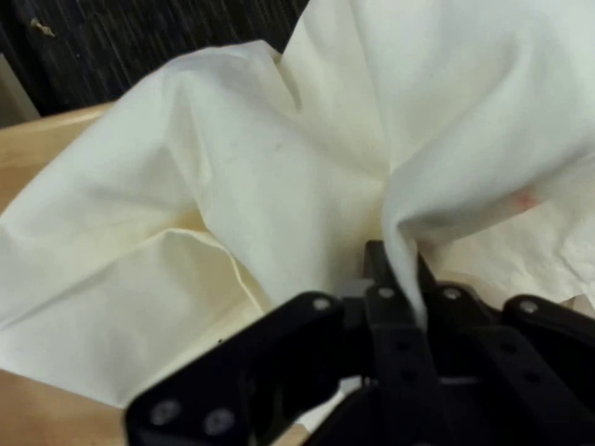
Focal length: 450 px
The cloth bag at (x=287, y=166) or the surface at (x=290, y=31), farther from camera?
The surface at (x=290, y=31).
